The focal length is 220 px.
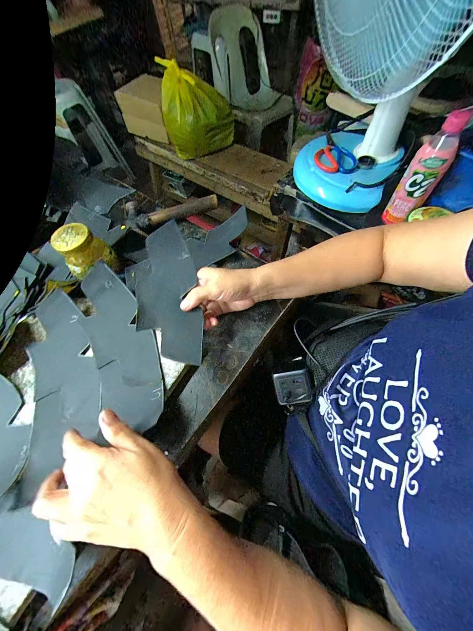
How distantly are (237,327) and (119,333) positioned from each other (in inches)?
6.91

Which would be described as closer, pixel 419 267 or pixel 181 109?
pixel 419 267

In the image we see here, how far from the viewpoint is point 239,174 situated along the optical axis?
96.2cm

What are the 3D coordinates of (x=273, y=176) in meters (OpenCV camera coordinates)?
(0.157, -0.584, 0.939)

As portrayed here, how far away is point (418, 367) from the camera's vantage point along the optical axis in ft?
0.66

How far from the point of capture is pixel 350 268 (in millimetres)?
323

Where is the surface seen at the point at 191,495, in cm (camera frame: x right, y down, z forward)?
(-4.2, 16.7, 20.7)

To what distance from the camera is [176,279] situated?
1.025ft

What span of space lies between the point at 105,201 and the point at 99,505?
21.49 inches

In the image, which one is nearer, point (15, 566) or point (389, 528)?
point (389, 528)

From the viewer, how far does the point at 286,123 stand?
155.3 centimetres

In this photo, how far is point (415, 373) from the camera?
7.94 inches

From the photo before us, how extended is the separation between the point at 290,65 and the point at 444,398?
2.31 m

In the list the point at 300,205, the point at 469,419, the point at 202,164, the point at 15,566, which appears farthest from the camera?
the point at 202,164

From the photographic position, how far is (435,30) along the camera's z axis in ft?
0.93

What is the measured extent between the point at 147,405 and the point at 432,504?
276 millimetres

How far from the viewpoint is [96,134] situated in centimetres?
161.2

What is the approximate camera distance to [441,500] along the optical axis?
15.0cm

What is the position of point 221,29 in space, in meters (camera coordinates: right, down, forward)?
(-0.093, -1.755, 1.373)

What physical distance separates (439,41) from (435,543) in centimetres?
54.5

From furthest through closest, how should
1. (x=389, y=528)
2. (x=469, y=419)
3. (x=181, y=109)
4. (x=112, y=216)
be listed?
(x=181, y=109) → (x=112, y=216) → (x=389, y=528) → (x=469, y=419)

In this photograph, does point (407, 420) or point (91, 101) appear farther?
point (91, 101)

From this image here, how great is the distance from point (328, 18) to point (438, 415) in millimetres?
670
